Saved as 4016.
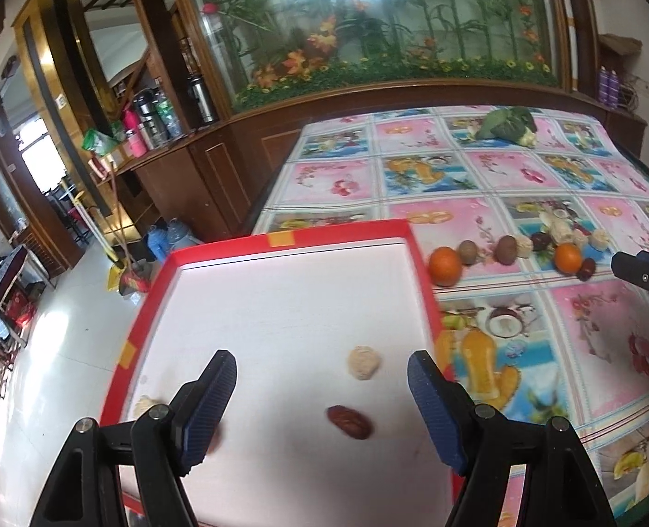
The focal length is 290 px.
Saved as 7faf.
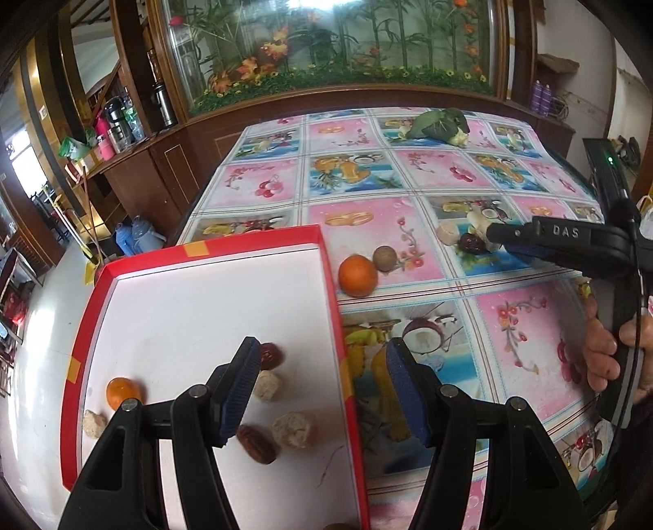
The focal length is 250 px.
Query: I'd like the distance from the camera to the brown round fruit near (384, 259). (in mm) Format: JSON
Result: {"estimate_mm": 209}
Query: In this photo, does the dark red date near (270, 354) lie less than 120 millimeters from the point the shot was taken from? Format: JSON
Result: {"estimate": false}
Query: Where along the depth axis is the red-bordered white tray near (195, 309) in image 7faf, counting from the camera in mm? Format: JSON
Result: {"estimate_mm": 201}
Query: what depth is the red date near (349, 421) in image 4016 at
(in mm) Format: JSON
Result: {"estimate_mm": 149}
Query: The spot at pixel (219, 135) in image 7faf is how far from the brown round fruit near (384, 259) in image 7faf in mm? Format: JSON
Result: {"estimate_mm": 1290}
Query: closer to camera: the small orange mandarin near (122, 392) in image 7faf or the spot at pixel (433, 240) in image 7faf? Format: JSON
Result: {"estimate": "small orange mandarin near (122, 392) in image 7faf"}
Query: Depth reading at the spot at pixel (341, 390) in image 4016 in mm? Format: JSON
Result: {"estimate_mm": 177}
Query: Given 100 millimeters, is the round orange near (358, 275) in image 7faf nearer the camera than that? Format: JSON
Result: {"estimate": false}
